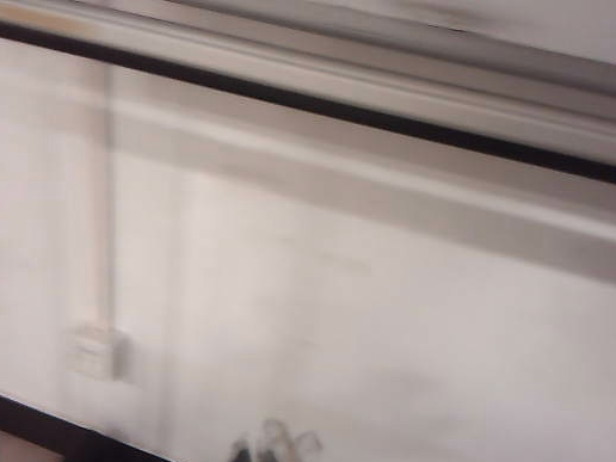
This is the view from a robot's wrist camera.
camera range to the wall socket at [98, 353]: 38.7 inches
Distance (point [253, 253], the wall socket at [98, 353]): 15.2 inches
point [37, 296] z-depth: 38.5 inches
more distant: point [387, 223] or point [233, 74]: point [387, 223]
